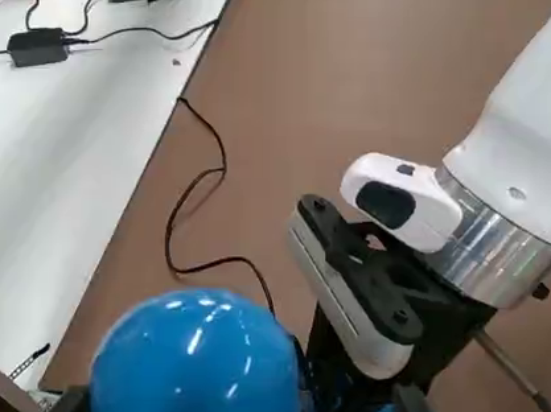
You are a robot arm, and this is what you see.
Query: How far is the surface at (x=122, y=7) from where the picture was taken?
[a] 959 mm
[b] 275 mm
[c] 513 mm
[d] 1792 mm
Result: a
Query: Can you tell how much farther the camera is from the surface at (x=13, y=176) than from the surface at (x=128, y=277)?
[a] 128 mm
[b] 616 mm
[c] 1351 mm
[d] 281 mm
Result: a
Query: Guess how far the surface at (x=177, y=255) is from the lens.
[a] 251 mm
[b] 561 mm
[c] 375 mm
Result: b
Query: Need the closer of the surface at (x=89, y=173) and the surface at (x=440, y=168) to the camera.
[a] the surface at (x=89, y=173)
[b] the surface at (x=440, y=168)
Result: b
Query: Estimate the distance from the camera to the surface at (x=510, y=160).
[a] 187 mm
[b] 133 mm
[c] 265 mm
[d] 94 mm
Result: c
